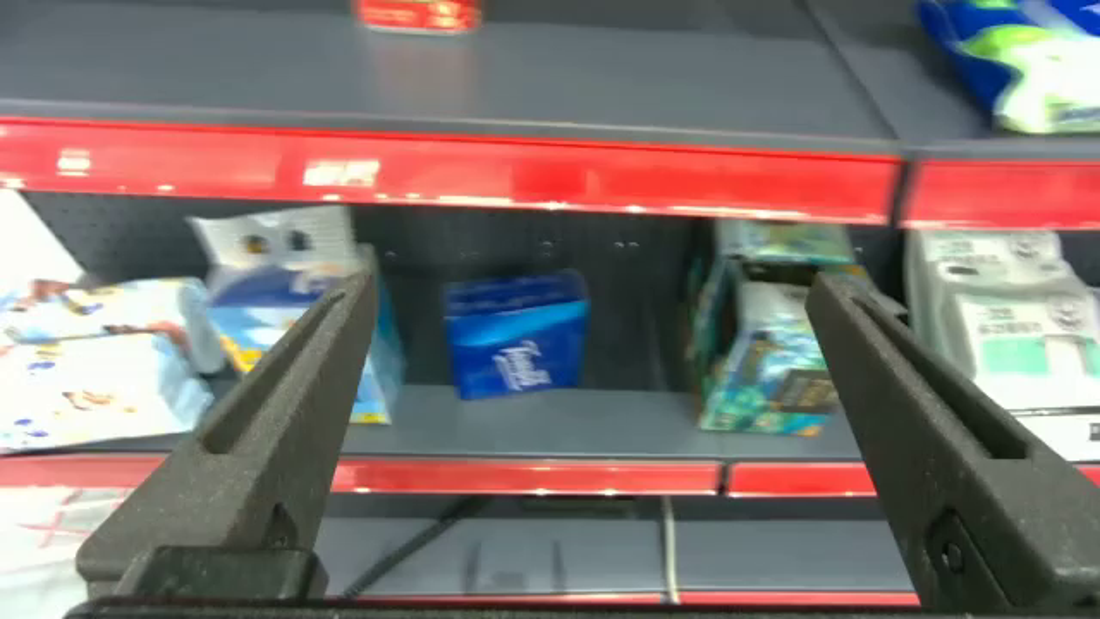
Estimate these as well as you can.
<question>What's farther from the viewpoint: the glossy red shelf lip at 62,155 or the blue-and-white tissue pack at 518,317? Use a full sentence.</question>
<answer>Between the blue-and-white tissue pack at 518,317 and the glossy red shelf lip at 62,155, the one that lies farther from the camera is the blue-and-white tissue pack.</answer>
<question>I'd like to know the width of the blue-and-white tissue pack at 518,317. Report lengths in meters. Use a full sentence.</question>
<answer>The true width of the blue-and-white tissue pack at 518,317 is 0.146 meters.</answer>
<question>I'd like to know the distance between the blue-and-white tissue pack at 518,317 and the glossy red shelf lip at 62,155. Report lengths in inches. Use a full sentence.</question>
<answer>A straight line from the blue-and-white tissue pack at 518,317 to the glossy red shelf lip at 62,155 would be 14.7 inches long.</answer>
